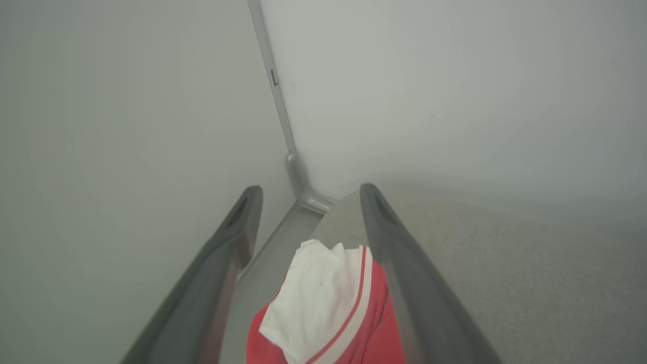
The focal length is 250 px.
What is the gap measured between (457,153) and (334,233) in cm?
30.2

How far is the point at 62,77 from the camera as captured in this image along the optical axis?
0.881 feet

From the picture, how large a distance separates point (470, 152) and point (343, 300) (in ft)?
1.25

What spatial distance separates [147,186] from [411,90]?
46.2 centimetres

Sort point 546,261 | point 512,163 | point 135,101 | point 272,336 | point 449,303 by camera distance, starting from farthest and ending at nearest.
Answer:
point 512,163, point 135,101, point 546,261, point 272,336, point 449,303

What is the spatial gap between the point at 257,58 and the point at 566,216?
2.166ft

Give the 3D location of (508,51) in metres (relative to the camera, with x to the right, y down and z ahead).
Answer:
(0.265, -0.174, 0.338)

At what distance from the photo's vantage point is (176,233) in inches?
16.72

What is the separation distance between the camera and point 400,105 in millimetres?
474

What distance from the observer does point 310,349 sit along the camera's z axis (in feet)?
0.64

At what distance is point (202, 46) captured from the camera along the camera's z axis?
1.267 feet

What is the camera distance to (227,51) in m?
0.43

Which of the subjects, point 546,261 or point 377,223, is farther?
point 546,261

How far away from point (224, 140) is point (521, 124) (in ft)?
1.68

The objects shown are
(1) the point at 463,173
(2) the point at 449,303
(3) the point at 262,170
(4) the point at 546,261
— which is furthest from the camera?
(3) the point at 262,170

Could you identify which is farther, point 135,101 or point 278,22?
point 278,22

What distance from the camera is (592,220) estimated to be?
415mm

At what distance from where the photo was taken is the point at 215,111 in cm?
43.5

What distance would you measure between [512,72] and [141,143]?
21.47 inches

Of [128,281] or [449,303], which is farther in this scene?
[128,281]

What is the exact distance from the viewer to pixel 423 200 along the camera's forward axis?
368 mm

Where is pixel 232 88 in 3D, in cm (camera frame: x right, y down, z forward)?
(-16.5, -15.9, 45.4)

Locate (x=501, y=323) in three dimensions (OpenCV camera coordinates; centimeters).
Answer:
(17.4, 14.5, 22.9)
